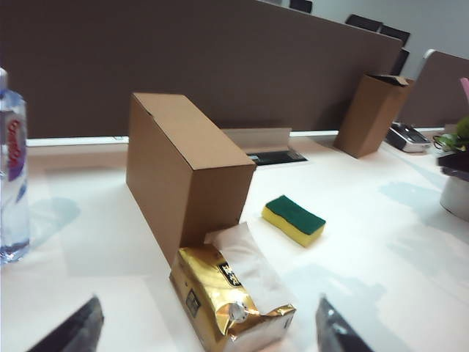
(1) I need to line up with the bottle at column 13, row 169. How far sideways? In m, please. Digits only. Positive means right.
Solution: -0.233
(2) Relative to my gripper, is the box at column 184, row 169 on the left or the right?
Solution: left
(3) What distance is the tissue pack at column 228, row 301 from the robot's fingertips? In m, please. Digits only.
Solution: 0.294
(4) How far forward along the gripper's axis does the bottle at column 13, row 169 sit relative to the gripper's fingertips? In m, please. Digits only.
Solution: 0.246
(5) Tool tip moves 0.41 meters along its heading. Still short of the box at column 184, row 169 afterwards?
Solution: No.
